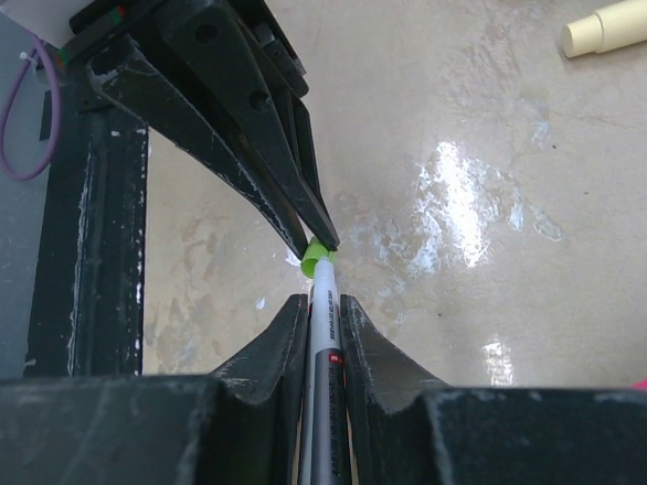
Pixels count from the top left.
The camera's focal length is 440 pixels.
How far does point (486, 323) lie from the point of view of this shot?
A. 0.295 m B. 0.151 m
A
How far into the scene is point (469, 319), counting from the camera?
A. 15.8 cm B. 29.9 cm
B
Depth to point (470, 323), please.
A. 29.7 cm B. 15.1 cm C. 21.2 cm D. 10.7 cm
A
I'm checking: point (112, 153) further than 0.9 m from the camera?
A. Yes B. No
B
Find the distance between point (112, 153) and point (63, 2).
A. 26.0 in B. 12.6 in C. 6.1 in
B
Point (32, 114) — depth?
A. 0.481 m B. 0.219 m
A
